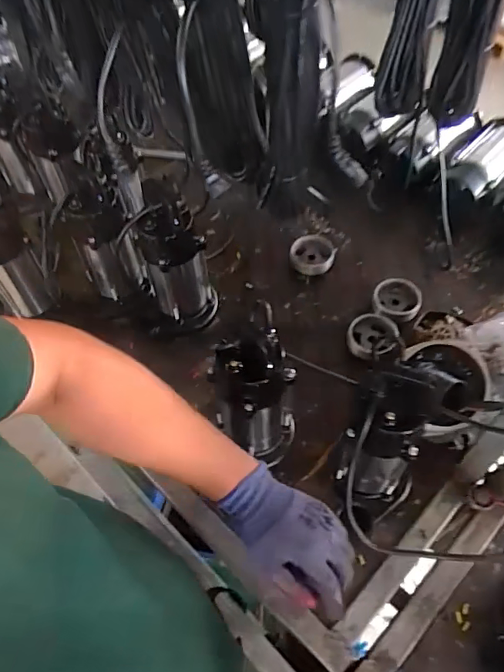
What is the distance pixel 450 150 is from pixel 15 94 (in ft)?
2.839

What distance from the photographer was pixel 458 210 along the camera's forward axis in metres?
1.028

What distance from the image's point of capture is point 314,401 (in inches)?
33.81

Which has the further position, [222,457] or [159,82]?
[159,82]

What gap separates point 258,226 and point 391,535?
0.681 m

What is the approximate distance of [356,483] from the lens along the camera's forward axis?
2.316 feet

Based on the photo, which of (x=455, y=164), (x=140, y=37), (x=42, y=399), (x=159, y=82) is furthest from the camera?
(x=455, y=164)

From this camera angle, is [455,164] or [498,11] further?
[455,164]

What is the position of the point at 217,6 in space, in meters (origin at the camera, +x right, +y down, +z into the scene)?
(-0.033, -0.315, 0.489)

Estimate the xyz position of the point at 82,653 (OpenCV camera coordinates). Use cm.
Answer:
(-10.1, 19.0, 30.0)

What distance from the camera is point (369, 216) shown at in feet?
3.645

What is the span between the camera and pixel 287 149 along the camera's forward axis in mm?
569

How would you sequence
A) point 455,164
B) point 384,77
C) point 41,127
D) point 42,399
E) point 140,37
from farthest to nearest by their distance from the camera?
point 455,164 > point 41,127 > point 384,77 > point 140,37 > point 42,399

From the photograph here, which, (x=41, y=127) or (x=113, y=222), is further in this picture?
(x=41, y=127)

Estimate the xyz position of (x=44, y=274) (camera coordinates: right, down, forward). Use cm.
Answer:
(-36.5, -10.7, 89.7)

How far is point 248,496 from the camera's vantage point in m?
0.531

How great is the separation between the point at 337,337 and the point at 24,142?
0.710m

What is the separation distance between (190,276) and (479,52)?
50.3cm

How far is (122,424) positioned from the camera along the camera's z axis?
1.668ft

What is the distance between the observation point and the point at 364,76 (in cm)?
124.3

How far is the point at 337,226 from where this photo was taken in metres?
1.115

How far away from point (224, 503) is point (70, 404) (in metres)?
0.191

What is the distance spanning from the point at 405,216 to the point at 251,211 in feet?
1.092
